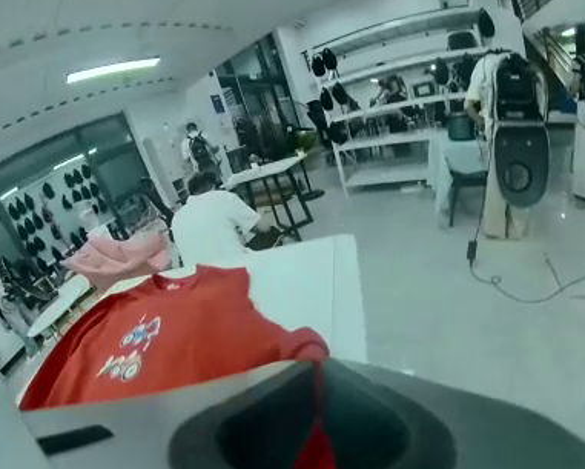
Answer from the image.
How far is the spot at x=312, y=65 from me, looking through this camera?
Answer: Approx. 94.4 in
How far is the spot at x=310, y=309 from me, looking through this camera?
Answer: Approx. 12.5 in
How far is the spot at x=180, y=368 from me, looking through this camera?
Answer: Approx. 11.1 in
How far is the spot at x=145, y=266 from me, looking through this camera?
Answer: Approx. 62.8 in
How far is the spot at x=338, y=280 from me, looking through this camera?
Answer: Approx. 13.9 in
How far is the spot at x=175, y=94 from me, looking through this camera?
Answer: Approx. 169.6 in
